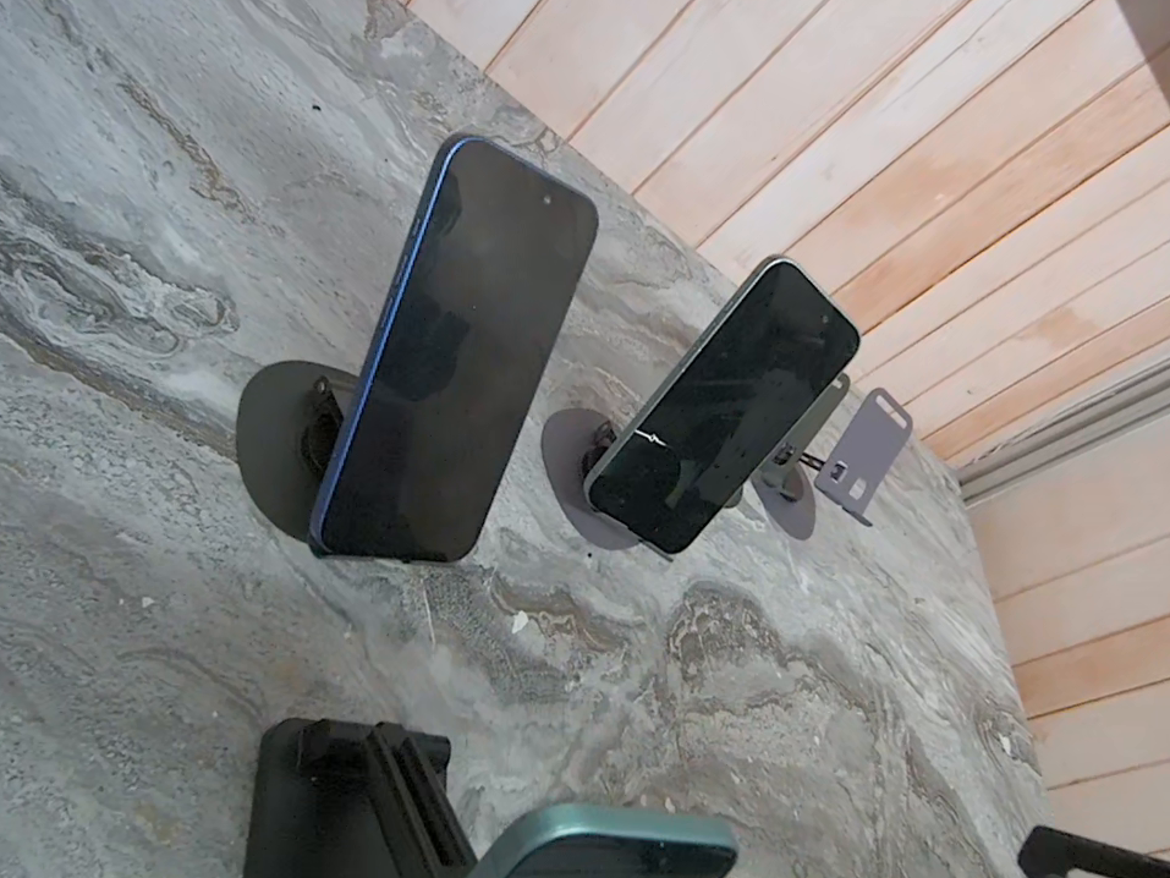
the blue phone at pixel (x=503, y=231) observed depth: 280 mm
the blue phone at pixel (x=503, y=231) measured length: 140 mm
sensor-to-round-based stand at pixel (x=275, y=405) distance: 332 mm
